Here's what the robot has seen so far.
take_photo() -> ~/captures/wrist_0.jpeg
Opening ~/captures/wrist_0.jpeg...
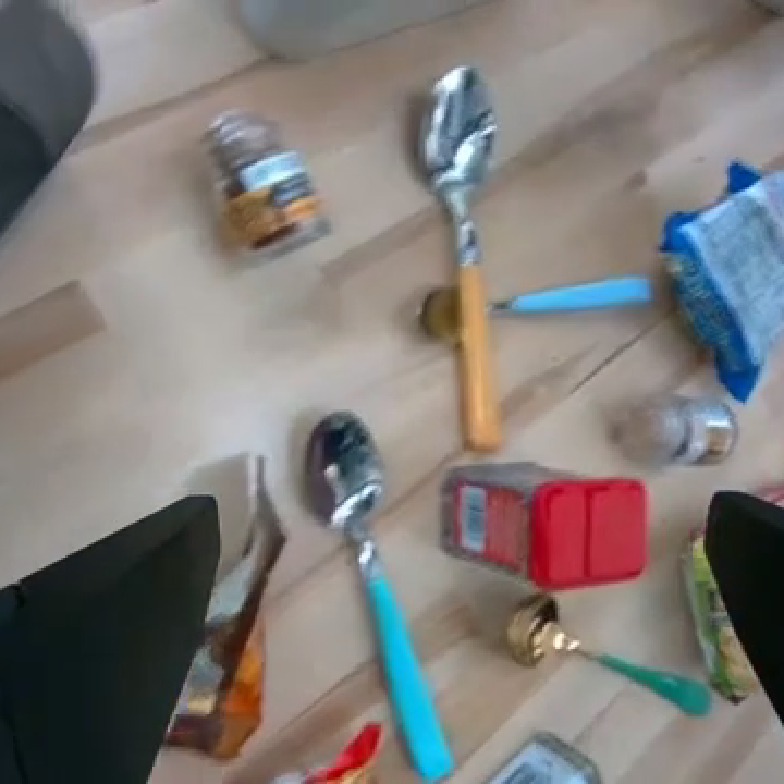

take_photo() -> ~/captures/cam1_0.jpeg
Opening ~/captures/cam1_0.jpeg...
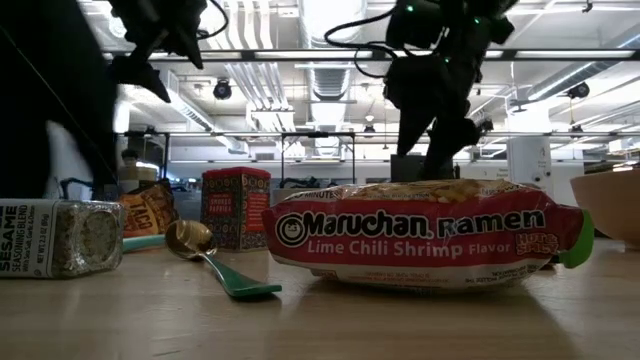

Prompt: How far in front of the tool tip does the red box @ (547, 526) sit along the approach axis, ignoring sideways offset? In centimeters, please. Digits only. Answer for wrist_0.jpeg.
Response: 16.5

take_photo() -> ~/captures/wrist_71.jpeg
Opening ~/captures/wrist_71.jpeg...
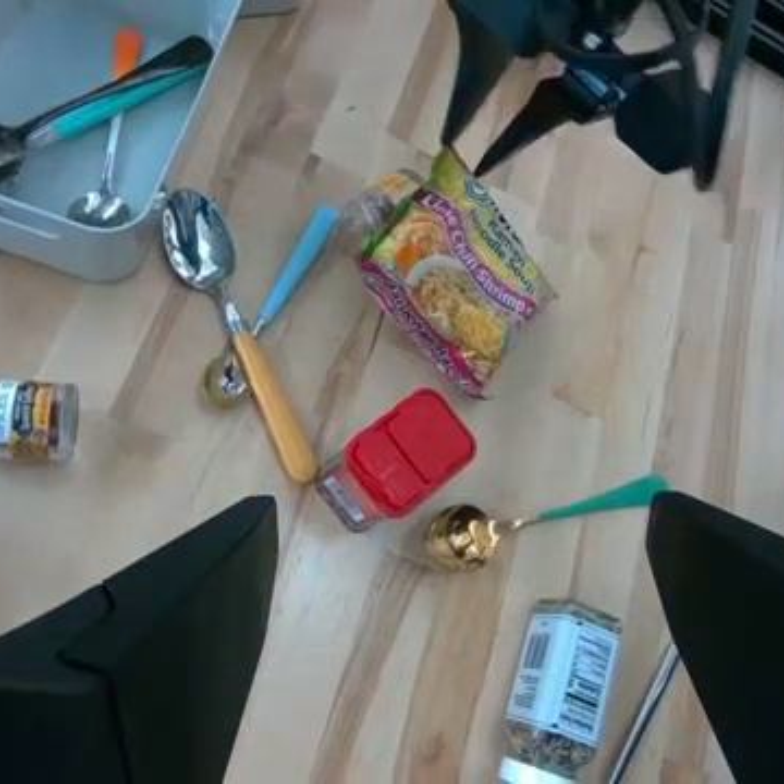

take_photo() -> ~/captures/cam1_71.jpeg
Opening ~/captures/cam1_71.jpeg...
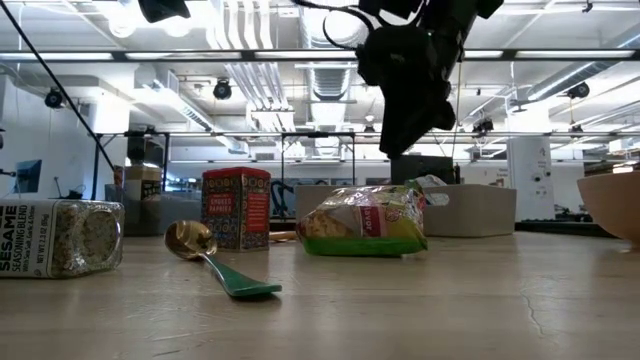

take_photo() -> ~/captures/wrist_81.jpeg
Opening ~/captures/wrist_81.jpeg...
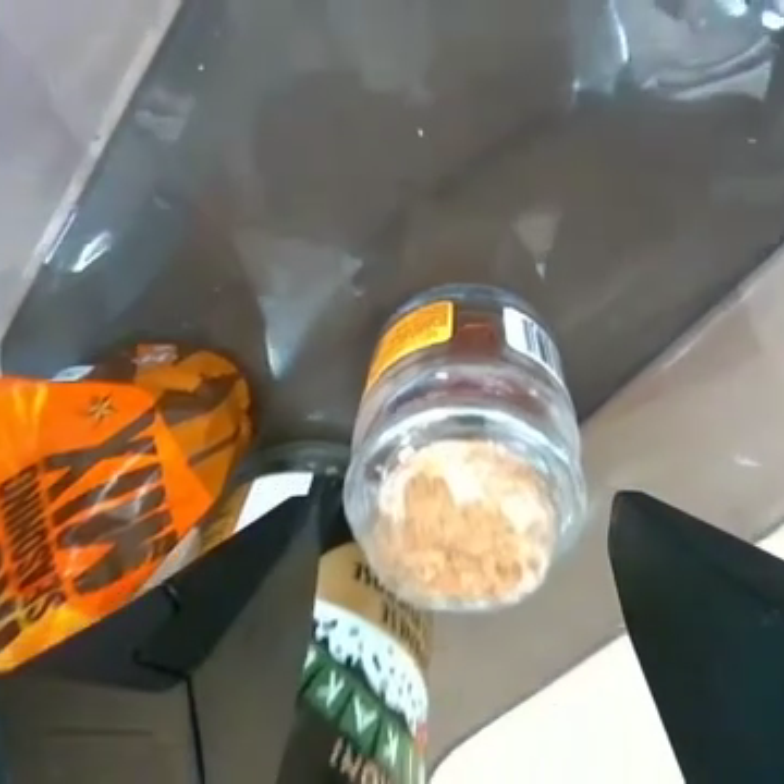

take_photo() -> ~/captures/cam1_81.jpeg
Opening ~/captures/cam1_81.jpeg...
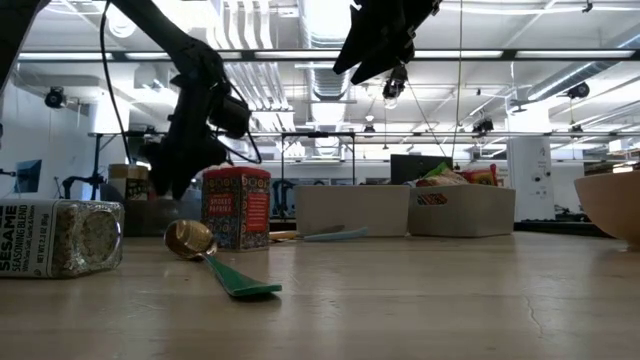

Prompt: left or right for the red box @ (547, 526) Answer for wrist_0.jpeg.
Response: right

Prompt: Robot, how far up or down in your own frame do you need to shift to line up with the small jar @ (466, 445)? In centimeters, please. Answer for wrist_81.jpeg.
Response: up: 1.6

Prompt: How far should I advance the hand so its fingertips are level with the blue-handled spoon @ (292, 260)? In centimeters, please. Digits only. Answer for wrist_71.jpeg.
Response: 36.2

